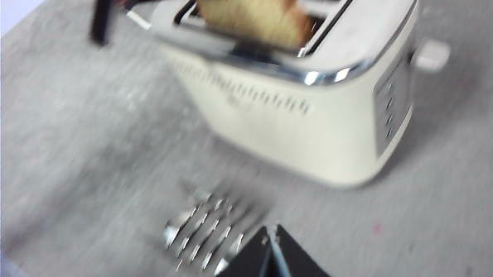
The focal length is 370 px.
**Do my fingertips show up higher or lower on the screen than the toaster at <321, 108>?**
lower

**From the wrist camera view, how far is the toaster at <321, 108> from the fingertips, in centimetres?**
20.1 cm

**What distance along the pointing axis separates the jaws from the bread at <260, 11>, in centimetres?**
21.2 cm

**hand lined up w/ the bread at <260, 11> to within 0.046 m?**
no

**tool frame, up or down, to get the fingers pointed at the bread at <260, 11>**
up

